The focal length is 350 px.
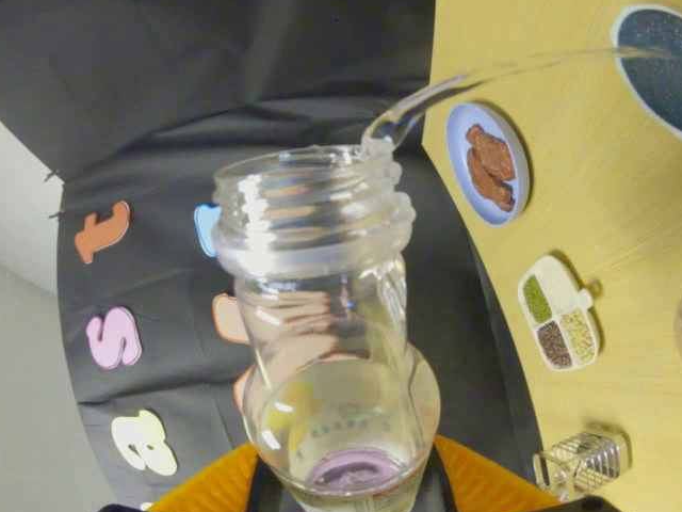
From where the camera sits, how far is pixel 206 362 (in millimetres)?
771

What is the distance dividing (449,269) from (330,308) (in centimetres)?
70.7

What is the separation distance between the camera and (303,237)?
7.1 cm

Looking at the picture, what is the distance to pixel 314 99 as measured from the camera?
95.8cm

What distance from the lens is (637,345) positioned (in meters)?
0.23

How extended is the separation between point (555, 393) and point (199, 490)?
0.49 metres

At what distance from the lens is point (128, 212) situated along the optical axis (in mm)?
1006

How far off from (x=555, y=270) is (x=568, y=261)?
0.068ft

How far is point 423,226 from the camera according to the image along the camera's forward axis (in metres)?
0.79

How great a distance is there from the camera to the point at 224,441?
69.5 cm

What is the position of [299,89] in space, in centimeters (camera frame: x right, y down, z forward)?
(-12.8, -58.8, 95.1)

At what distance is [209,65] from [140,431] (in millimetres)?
1193

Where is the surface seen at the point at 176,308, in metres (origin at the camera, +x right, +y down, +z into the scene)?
(-0.435, 0.146, 0.840)

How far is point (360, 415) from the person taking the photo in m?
0.09

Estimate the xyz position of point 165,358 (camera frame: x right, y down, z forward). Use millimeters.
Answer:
(-463, 291, 795)

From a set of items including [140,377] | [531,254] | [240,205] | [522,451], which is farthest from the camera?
[140,377]

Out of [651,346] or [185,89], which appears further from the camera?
[185,89]

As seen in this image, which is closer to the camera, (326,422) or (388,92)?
(326,422)

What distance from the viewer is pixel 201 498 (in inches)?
3.07

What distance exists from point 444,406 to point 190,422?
621 millimetres

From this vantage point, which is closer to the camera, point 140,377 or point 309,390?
point 309,390

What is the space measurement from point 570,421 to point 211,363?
76.0 cm

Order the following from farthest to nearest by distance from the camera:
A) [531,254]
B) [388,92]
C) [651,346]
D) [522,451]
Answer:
[388,92]
[522,451]
[531,254]
[651,346]
